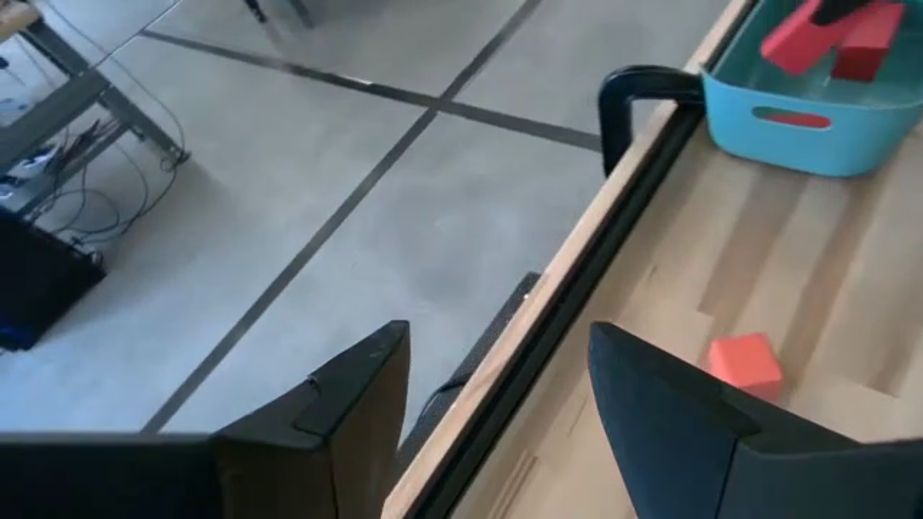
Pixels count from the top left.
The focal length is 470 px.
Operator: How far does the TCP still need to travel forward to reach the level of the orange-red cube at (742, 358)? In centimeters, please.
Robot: The orange-red cube at (742, 358): 14.7cm.
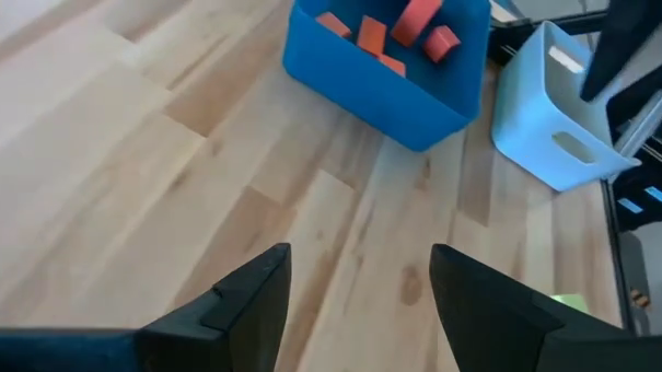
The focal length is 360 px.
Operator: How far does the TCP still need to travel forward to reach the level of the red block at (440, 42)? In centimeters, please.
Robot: The red block at (440, 42): 37.7cm.
